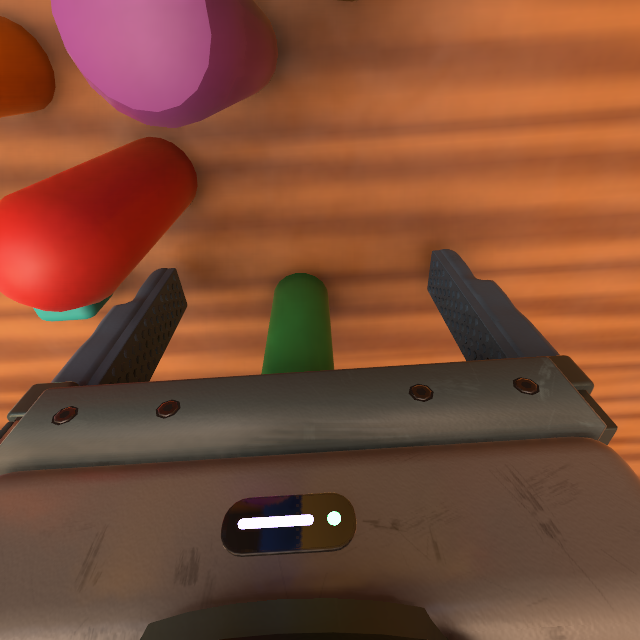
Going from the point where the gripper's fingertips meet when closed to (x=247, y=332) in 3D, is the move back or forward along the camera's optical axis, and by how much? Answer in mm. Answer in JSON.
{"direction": "forward", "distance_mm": 34}

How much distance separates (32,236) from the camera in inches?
2.96

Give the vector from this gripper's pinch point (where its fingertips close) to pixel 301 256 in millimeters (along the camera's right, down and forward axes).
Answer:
(-2, -12, 9)

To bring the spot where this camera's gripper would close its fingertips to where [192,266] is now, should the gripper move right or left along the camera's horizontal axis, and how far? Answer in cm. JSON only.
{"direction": "left", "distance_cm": 5.5}

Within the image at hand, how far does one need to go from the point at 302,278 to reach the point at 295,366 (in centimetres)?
6.2

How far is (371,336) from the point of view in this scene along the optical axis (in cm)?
20.0

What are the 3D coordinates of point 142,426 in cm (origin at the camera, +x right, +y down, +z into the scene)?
(-3.4, 2.0, 6.9)

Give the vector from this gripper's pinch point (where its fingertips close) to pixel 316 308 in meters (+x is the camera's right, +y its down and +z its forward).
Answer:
(0.005, 0.014, -0.008)

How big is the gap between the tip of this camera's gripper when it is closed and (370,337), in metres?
0.059

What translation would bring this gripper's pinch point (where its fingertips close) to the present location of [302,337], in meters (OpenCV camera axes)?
(0.000, 0.025, -0.028)

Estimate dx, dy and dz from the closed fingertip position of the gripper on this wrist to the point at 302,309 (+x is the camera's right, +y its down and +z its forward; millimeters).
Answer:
(-1, 14, -12)

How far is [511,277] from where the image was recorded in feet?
0.593

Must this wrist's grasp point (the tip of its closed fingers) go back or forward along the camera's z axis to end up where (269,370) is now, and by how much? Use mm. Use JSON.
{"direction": "back", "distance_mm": 37}

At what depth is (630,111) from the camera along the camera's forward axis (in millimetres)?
140

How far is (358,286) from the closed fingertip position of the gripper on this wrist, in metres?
0.032

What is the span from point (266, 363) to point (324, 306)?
44mm

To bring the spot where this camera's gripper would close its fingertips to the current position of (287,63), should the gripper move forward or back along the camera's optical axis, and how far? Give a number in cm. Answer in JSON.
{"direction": "back", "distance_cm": 3.4}

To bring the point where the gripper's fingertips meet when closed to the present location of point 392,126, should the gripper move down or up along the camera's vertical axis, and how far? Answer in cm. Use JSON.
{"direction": "up", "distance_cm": 5.7}

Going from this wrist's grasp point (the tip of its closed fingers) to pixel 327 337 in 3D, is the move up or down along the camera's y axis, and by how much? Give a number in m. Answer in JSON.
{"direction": "down", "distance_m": 0.026}

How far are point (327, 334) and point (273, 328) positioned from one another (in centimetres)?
2.2
